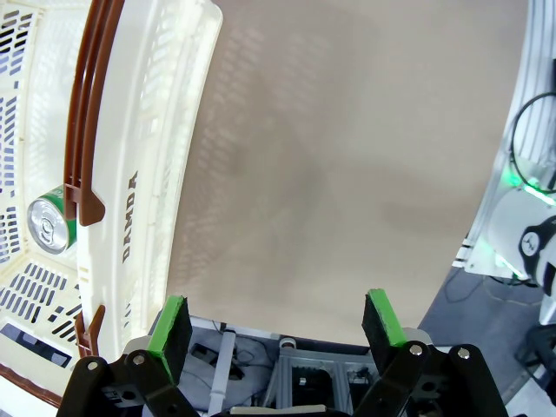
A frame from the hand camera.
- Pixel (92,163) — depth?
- 13 centimeters.
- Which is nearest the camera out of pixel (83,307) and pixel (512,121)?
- Pixel (83,307).
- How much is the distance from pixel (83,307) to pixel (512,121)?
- 62 centimeters.
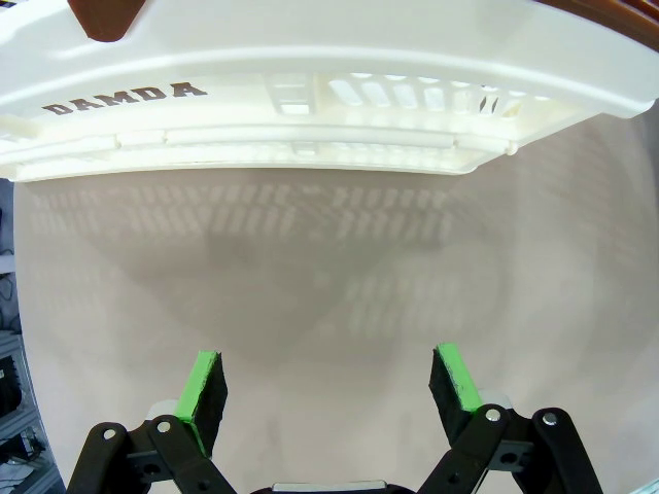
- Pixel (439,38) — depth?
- 7 centimeters.
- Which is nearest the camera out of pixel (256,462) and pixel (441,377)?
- Pixel (441,377).
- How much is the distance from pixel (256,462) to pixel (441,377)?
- 20 centimeters.
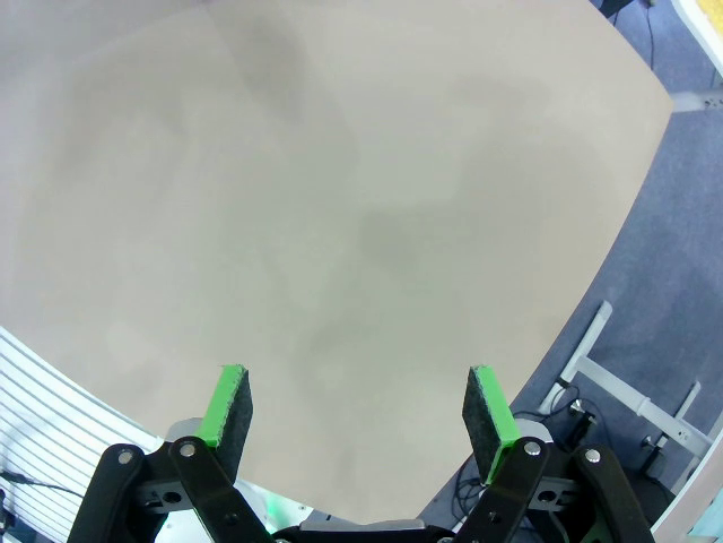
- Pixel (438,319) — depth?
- 35 centimeters.
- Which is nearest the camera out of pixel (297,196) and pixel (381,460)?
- Pixel (297,196).
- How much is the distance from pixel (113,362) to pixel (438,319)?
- 29 centimeters.
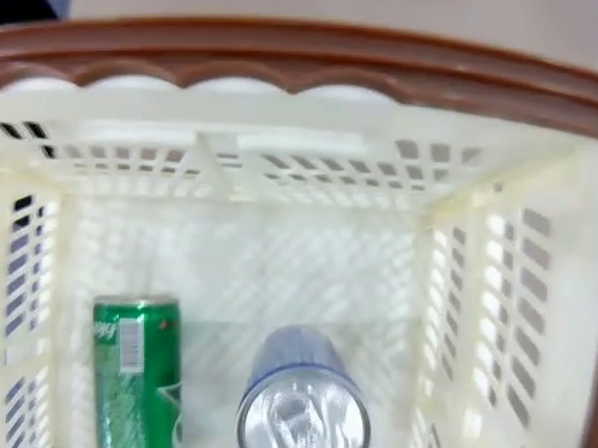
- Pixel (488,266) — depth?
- 20 centimeters.
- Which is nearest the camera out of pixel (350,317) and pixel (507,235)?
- Pixel (507,235).
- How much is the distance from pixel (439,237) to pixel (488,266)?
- 6 centimeters.
